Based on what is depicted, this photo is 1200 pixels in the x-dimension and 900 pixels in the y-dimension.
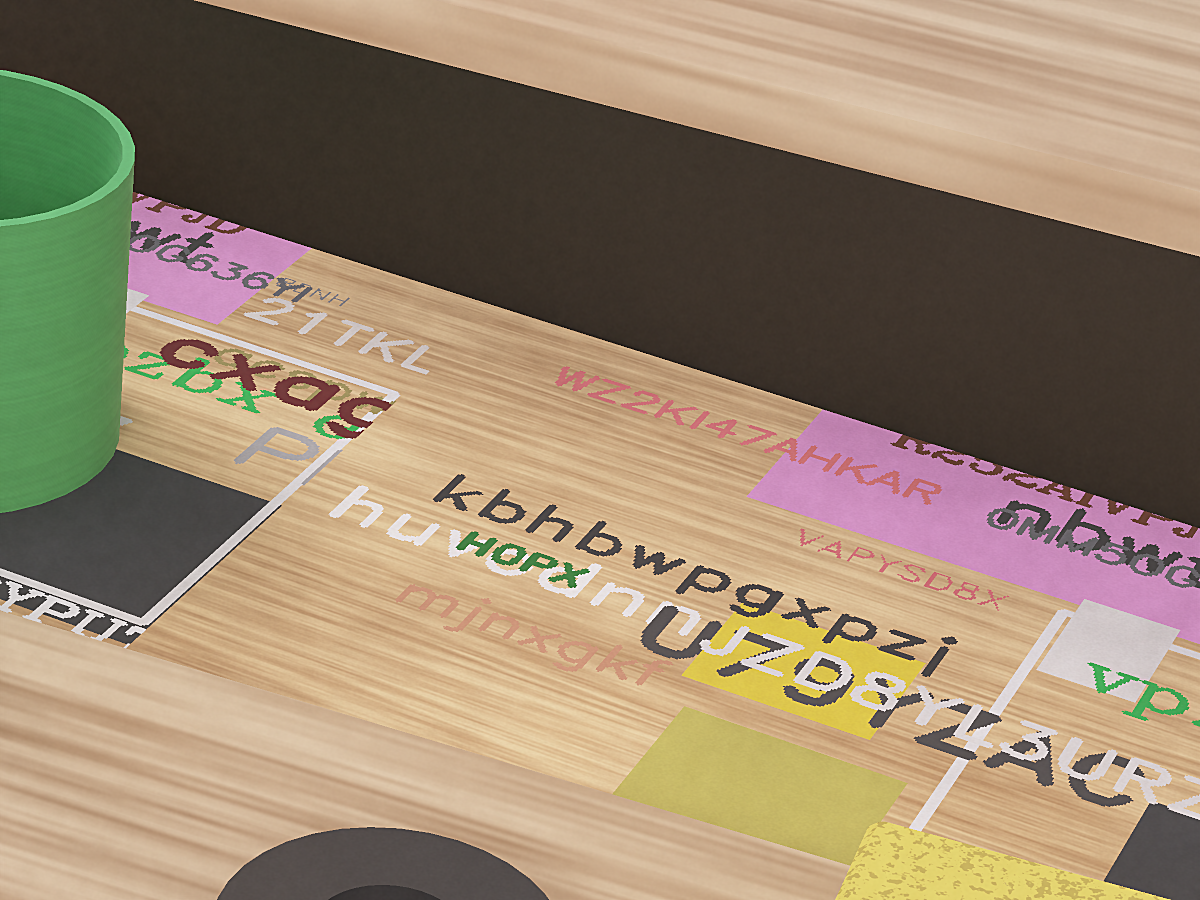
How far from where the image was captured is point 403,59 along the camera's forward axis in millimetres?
1045

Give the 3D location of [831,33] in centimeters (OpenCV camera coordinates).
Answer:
(3.6, -6.4, 59.5)

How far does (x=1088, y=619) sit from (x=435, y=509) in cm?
16.6

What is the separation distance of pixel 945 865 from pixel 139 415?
11.66 inches

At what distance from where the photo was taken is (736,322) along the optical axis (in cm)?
103.7

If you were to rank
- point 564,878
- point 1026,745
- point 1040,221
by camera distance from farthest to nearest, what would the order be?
1. point 1040,221
2. point 1026,745
3. point 564,878

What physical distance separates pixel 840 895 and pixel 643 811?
0.085 metres

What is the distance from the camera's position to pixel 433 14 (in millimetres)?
590

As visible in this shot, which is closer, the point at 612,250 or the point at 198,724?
the point at 198,724

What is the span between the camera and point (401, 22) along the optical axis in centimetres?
59.3

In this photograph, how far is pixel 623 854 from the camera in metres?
0.837

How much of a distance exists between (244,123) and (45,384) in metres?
0.164

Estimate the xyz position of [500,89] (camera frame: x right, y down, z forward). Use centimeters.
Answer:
(-2.7, -9.7, 103.7)

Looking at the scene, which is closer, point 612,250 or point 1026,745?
point 1026,745

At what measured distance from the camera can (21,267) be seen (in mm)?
914

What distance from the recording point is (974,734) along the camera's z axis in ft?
2.986

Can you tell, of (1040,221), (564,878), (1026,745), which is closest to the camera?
(564,878)

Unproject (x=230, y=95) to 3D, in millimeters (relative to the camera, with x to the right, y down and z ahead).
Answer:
(-103, -99, 1074)

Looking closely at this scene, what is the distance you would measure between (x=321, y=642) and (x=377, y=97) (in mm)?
200

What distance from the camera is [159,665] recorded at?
34.62 inches

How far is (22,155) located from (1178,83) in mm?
458

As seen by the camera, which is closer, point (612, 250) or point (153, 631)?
point (153, 631)

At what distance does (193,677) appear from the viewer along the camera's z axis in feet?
2.876
